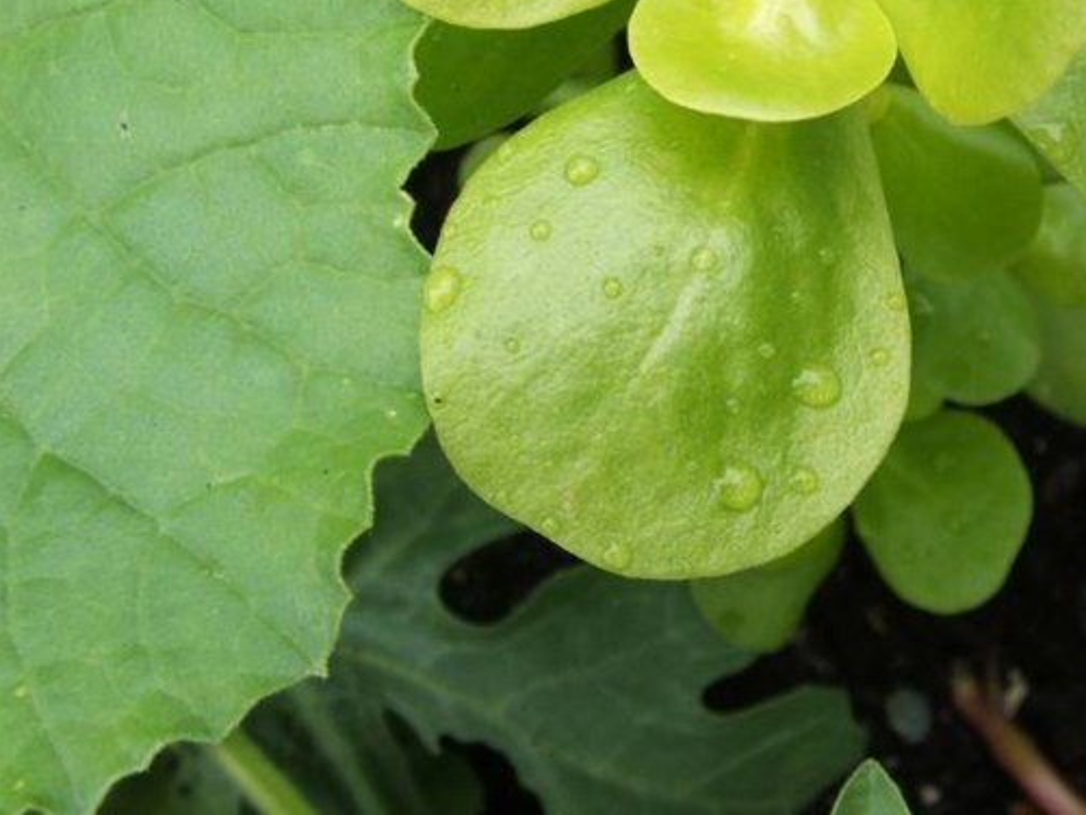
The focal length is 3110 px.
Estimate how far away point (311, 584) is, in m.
0.19
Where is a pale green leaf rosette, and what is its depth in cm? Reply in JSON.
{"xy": [668, 330], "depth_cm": 17.9}
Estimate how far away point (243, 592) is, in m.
0.19
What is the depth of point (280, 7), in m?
0.19
